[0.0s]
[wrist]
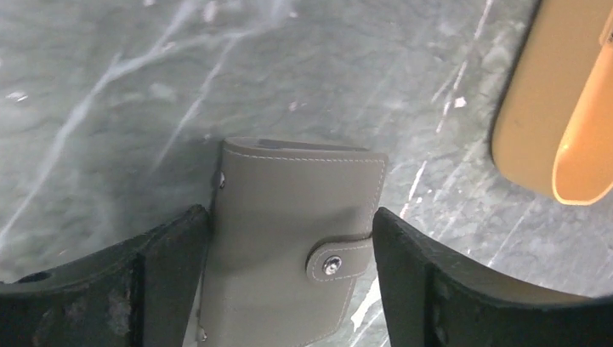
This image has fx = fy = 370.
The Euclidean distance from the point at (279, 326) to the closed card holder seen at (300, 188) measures 6.9 centimeters.
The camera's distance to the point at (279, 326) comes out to 16.8 centimeters.
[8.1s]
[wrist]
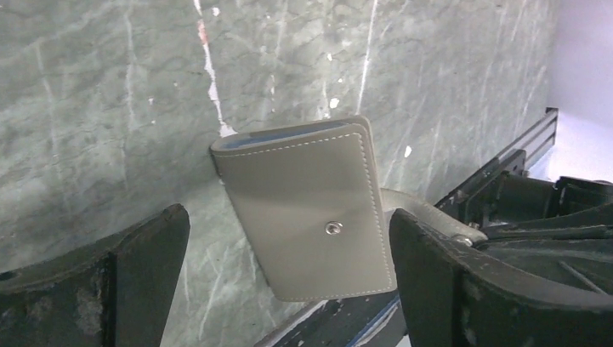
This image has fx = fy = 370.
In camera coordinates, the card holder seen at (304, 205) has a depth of 18.3 centimeters.
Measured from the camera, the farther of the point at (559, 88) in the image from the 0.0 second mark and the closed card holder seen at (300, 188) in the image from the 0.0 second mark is the point at (559, 88) in the image from the 0.0 second mark.
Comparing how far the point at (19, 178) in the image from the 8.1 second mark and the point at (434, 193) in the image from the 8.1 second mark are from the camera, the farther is the point at (434, 193) in the image from the 8.1 second mark.
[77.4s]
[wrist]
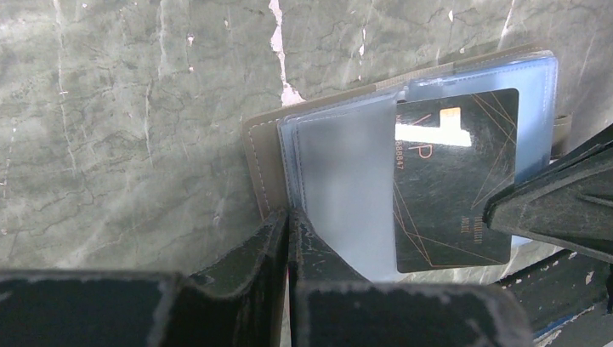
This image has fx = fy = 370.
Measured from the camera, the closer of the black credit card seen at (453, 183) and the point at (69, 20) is the point at (69, 20).
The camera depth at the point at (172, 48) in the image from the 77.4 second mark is 11.9 centimeters.
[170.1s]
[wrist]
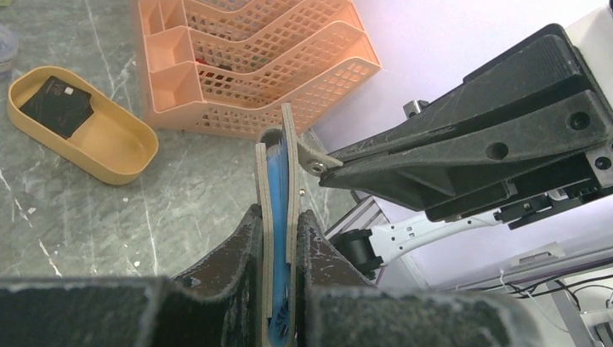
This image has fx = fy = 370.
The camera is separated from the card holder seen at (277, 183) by 12.8 centimeters.
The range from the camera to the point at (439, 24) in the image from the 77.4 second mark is 16.3 centimeters.
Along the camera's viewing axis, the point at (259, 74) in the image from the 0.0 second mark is 14.3 centimeters out.
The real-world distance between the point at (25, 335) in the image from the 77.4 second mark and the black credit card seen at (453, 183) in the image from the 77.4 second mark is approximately 16.1 centimeters.
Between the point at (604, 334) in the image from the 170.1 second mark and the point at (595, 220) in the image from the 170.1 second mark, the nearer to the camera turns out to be the point at (604, 334) in the image from the 170.1 second mark.
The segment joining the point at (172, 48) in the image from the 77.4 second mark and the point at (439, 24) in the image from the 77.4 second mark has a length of 11.6 centimeters.
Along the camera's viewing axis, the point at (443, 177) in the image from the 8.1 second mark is 37.7 centimeters out.
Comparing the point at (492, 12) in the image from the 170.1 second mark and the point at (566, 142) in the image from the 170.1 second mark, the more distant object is the point at (492, 12) in the image from the 170.1 second mark.
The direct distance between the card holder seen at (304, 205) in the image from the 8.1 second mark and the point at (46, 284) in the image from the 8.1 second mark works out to 12.3 centimeters.
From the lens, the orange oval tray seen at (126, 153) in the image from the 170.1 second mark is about 55.2 centimeters away.
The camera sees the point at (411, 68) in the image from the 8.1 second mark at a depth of 29.6 centimeters.
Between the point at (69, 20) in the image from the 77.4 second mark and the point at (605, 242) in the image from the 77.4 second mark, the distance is 21.6 centimeters.
